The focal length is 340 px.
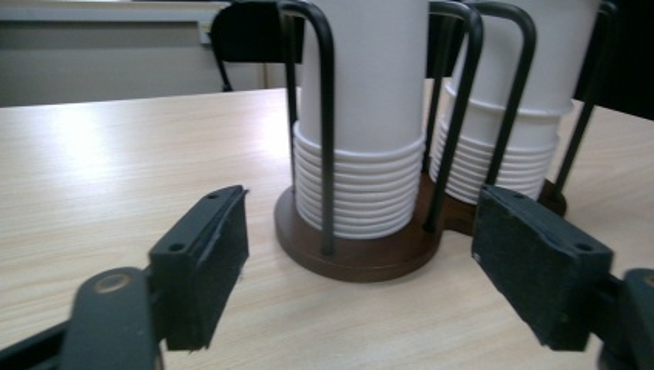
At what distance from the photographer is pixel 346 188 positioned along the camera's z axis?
0.572 feet

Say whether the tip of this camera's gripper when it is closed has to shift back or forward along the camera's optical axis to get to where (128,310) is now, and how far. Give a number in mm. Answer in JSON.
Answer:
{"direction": "back", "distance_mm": 60}

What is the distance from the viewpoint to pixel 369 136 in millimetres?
162

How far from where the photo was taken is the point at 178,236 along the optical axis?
0.068 metres

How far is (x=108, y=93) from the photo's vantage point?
4.333 feet

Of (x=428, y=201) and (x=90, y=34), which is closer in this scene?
(x=428, y=201)

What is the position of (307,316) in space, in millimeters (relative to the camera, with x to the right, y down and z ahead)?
(-9, 63, 159)

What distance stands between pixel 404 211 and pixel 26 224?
0.241m

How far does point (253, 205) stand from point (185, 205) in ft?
0.157

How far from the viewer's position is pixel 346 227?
186 millimetres

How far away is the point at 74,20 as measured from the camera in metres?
1.177

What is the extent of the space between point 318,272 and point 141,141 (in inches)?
10.11

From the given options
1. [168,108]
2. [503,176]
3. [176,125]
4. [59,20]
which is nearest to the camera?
[503,176]

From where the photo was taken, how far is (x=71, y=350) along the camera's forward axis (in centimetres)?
4.5

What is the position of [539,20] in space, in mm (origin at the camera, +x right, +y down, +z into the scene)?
(109, -85, 171)

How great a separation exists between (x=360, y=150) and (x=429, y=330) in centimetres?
9.0

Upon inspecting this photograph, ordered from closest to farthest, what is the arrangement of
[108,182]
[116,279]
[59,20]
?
[116,279] → [108,182] → [59,20]

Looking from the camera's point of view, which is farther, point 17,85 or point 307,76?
point 17,85

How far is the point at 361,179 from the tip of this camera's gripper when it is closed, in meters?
0.059

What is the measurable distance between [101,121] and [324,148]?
352mm

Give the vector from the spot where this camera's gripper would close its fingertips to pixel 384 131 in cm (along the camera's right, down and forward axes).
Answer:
(1.8, -3.3, 4.8)

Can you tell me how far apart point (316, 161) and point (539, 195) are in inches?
6.59

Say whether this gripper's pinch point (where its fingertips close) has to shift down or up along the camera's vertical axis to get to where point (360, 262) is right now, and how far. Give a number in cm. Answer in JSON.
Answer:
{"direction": "down", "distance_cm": 3.3}

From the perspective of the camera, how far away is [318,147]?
171 mm

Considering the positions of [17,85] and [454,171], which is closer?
[454,171]

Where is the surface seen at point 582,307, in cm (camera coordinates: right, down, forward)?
(5.1, 2.4, 6.6)

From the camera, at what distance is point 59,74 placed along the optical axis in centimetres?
123.5
